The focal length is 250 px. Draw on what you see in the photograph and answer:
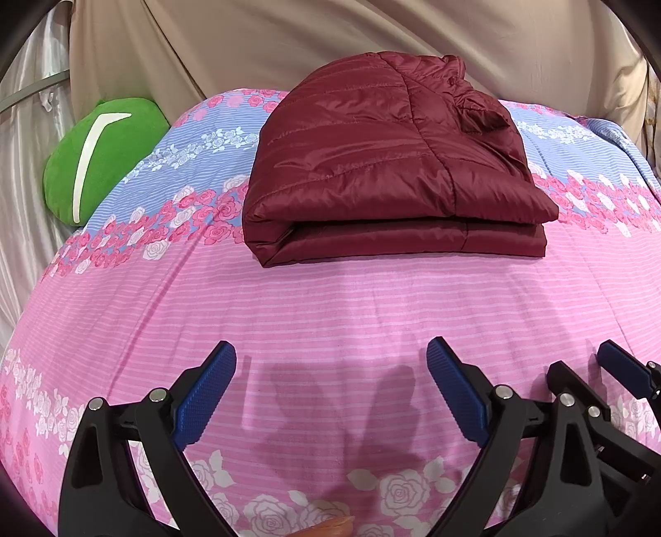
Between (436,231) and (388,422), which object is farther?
(436,231)

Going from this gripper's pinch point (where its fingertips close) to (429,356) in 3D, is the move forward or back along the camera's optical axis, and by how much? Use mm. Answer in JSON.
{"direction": "back", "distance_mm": 24}

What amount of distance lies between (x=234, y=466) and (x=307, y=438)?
0.045 meters

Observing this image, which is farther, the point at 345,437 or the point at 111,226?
the point at 111,226

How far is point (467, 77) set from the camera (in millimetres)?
344

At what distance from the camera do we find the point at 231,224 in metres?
0.238

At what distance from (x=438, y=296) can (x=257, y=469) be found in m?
0.147

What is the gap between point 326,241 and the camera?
0.176 metres

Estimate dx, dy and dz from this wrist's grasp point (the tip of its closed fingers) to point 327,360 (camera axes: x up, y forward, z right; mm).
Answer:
(-16, 3, 0)

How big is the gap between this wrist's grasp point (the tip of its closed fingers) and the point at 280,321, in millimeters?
38

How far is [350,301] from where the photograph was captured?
15.9 centimetres

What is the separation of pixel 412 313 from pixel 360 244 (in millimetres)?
59

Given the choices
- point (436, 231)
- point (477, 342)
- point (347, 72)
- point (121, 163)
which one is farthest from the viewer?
point (121, 163)

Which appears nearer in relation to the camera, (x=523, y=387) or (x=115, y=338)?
(x=523, y=387)

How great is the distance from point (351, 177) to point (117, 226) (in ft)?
1.292

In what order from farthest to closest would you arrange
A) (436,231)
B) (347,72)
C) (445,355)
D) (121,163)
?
1. (121,163)
2. (347,72)
3. (436,231)
4. (445,355)

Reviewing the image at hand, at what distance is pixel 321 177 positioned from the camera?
15.5 cm

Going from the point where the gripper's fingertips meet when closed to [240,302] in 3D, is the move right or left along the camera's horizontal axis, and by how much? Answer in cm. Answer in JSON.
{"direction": "left", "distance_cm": 6.2}

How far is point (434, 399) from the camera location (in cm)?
10.7

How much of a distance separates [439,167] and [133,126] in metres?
0.630

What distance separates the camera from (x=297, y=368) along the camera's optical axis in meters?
0.132

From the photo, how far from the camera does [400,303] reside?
15.2 centimetres

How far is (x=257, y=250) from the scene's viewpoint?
0.612 feet

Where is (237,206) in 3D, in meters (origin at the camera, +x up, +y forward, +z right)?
(0.067, 0.258, -0.098)

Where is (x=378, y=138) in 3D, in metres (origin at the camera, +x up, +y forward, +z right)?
(0.095, 0.165, 0.037)

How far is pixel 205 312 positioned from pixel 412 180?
0.168m

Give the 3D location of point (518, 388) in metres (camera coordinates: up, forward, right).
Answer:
(-0.067, 0.098, 0.106)
